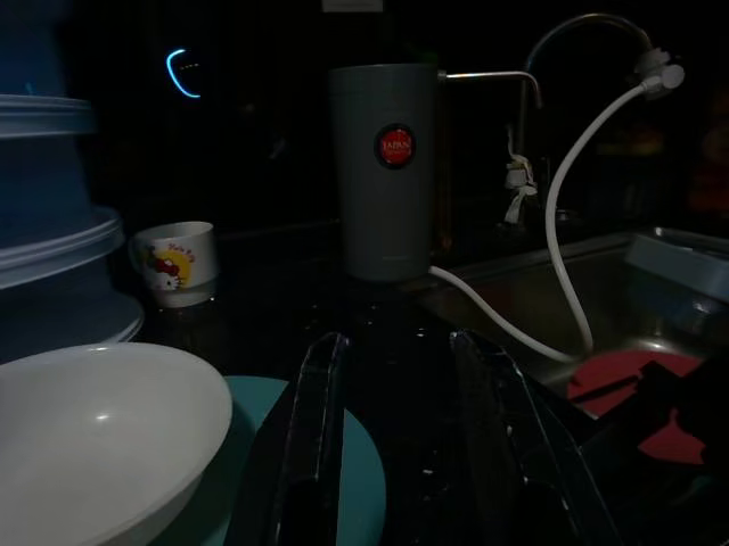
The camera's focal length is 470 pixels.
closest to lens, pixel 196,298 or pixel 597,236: Pixel 196,298.
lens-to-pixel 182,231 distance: 547 mm.
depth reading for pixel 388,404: 334 mm.
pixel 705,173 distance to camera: 768 mm.
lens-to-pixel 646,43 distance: 600 mm.
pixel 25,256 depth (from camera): 335 mm.
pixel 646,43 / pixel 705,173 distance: 294 mm.
